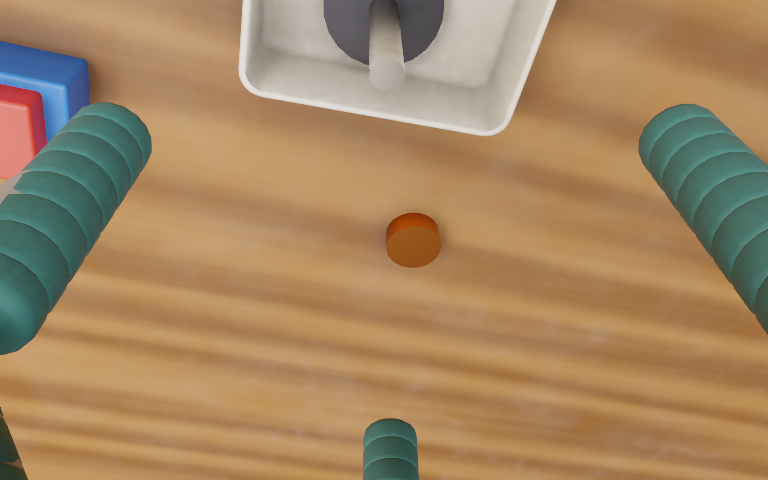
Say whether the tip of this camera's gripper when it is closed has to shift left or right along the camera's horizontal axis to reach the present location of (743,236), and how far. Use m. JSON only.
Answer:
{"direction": "right", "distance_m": 0.045}

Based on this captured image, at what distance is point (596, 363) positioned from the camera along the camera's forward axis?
428 millimetres

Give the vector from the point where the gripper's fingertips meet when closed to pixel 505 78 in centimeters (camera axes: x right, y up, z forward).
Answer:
(4.9, 7.1, 13.0)

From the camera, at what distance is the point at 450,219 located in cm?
34.4

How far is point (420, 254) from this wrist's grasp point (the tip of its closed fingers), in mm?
215

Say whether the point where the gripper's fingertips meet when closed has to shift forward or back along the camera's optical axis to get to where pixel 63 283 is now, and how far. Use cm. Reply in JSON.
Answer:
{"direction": "back", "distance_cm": 4.9}

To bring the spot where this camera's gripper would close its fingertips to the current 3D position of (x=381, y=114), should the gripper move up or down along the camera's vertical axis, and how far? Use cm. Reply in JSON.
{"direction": "up", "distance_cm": 5.4}

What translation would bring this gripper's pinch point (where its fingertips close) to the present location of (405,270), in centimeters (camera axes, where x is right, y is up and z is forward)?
(1.1, -1.4, 23.8)

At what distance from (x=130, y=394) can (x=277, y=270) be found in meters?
0.17

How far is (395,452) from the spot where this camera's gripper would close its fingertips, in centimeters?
5.3

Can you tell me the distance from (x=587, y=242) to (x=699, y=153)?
27.0cm

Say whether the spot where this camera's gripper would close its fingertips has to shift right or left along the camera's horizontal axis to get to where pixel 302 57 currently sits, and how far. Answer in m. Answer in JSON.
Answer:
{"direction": "left", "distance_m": 0.038}

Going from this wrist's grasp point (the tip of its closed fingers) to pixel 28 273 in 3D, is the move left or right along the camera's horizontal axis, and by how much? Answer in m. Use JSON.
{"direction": "left", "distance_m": 0.045}

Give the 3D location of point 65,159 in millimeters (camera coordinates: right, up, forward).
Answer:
(-46, 12, 91)

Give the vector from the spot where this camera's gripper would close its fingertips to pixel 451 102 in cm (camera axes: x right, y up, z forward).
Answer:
(2.7, 6.4, 14.1)

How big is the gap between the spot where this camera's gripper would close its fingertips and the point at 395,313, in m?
0.27

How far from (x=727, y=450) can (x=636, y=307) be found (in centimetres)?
20.7

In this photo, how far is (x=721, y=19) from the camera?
0.900ft

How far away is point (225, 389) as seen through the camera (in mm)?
439

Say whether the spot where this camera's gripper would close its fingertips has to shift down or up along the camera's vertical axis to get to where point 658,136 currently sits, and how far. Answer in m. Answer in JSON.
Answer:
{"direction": "up", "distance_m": 0.021}
